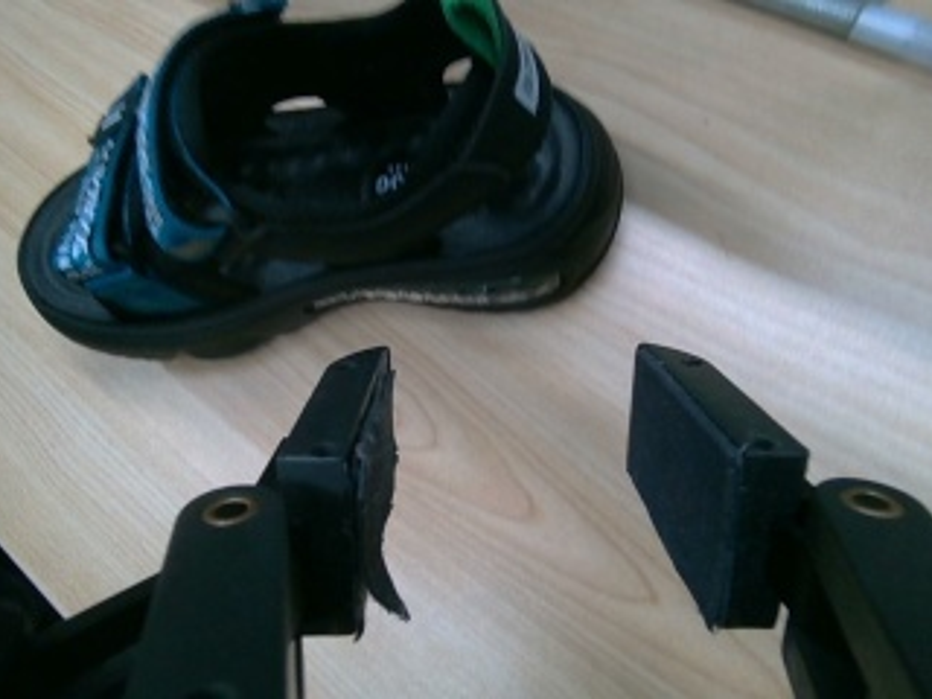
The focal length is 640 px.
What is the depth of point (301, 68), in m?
0.177
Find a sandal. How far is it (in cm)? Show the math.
Position in the image: (318, 182)
Opposite edges: (36, 210), (594, 122)
Size in pixels = √((594 - 36)² + (210 - 122)²) = 565 px
Actual size ≈ 17.7 cm
Depth = focal length · actual size / size in pixels = 640 · 17.7 / 565 = 20.0 cm
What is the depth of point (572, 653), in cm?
17.3
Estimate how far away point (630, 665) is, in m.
0.169
